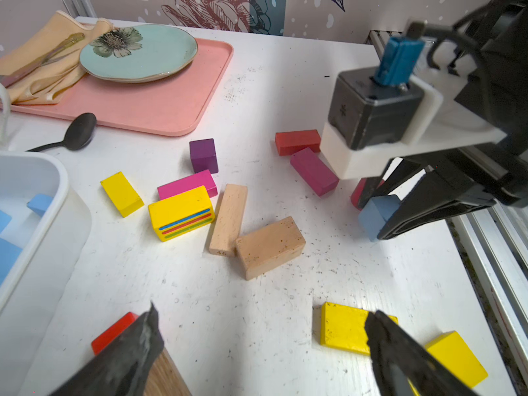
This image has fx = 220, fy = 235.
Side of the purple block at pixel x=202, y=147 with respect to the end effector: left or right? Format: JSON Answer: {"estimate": "left"}
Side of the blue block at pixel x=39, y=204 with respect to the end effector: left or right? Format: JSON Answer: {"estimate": "left"}
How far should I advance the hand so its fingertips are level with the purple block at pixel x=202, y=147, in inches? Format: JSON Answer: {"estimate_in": 7.8}
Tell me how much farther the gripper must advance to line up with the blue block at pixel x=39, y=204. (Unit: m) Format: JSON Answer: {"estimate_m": 0.124}
